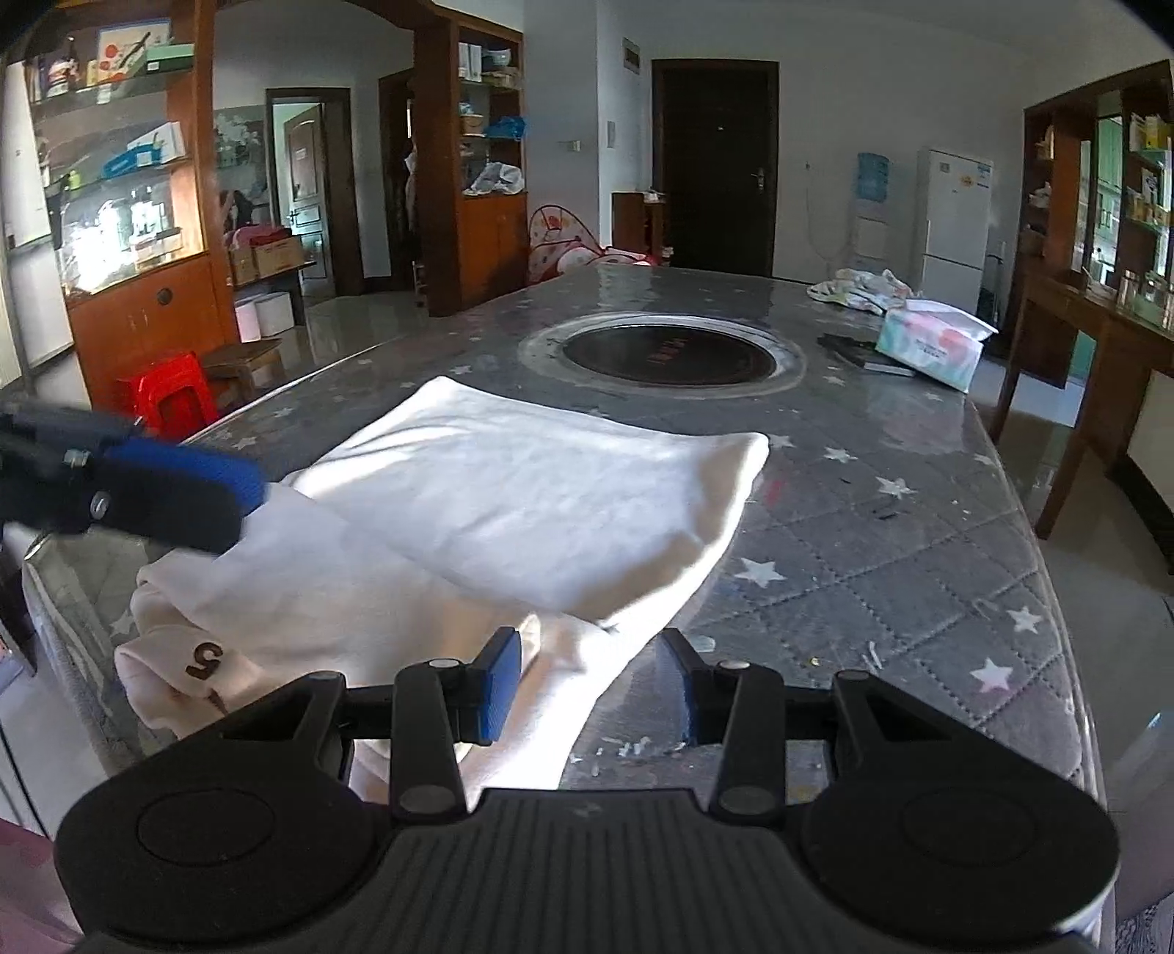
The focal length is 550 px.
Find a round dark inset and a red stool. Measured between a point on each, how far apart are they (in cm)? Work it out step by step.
Round dark inset: pixel (674, 356), depth ≈ 55.9 cm
Red stool: pixel (169, 395), depth ≈ 142.5 cm
Gap in the image plane ≈ 152.7 cm
Depth gap = 142.5 - 55.9 = 86.6 cm
Straight-line distance = √(gap in the image plane² + depth gap²) = √(152.7² + 86.6²) = 175.5 cm
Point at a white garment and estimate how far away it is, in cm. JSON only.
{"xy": [569, 514], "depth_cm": 30.0}
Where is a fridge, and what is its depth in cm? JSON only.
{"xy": [952, 183], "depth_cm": 259.6}
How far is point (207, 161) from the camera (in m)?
1.45
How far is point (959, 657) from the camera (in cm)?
20.5
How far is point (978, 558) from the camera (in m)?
0.26
